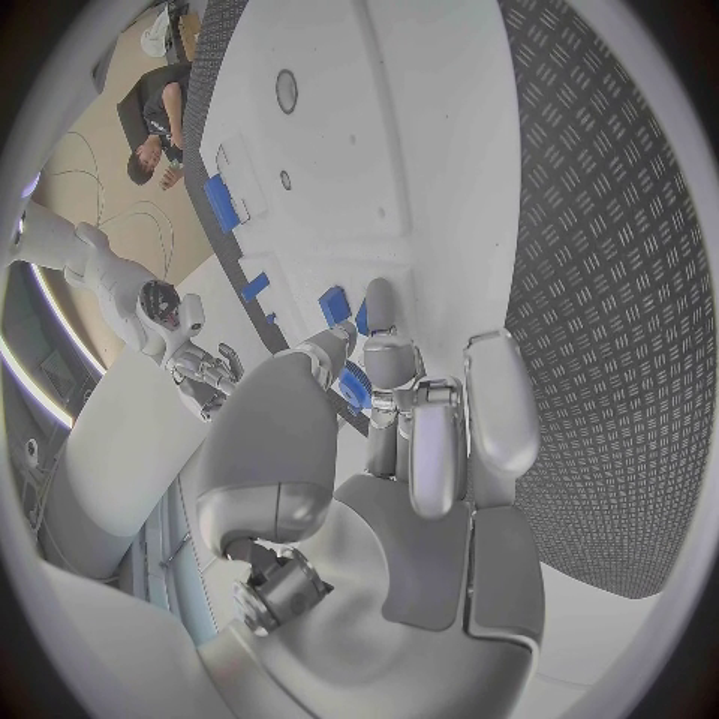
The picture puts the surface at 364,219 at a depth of 97 millimetres.
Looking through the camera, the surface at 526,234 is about 60 millimetres away.
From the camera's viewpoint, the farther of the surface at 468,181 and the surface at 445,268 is the surface at 445,268.
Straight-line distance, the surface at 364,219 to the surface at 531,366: 111 millimetres.
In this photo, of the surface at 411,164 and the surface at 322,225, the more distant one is the surface at 322,225.
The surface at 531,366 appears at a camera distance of 89 millimetres.
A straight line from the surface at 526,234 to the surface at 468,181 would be 29 millimetres long.
